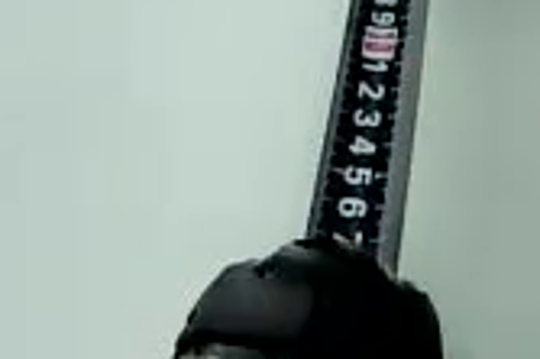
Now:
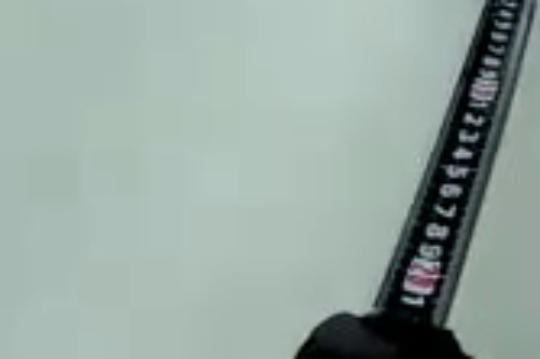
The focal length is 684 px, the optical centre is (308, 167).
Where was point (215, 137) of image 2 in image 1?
[109, 77]
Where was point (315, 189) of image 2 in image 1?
[226, 108]
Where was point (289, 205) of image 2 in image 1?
[200, 133]
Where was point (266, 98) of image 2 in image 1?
[158, 20]
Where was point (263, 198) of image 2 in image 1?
[171, 133]
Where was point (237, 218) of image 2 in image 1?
[147, 162]
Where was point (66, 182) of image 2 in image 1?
out of view
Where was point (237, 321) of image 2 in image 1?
[166, 279]
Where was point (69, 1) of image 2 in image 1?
out of view
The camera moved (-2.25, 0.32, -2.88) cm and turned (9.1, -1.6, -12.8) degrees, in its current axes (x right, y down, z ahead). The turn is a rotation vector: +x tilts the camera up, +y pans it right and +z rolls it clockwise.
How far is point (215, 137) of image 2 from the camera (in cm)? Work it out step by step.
In image 1: (109, 77)
Lens distortion: too large to triangulate
Estimated depth ≈ 26.6 cm
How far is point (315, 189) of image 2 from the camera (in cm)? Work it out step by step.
In image 1: (226, 108)
Lens distortion: small
With the camera's turn undone = (226, 108) rotated by (-9.1, 1.6, 12.8) degrees = (248, 201)
Disparity in x = 248 - 315 = -67 px
Pixels from centre = 248 - 308 = -60 px
Depth = (focal length * move right - pixels from centre * move ahead) / disparity = (684 * (-2.25) - (-60) * (-2.88)) / (-67) = (-1539 - 172.8) / (-67) = -1711.8 / (-67) = 25.5 cm
